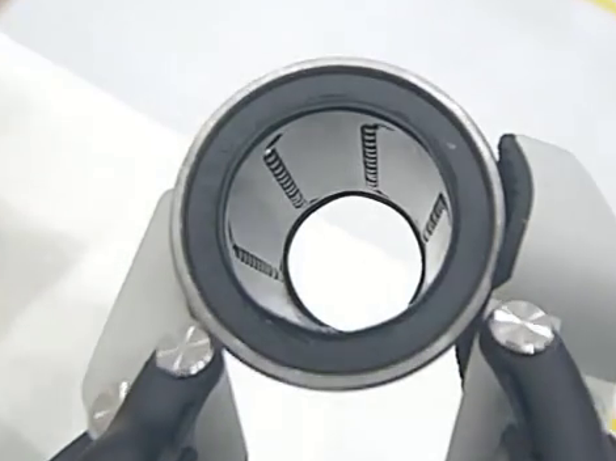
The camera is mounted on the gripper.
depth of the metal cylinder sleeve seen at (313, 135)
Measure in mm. 104 mm.
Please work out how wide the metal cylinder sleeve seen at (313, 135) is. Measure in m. 0.048 m.
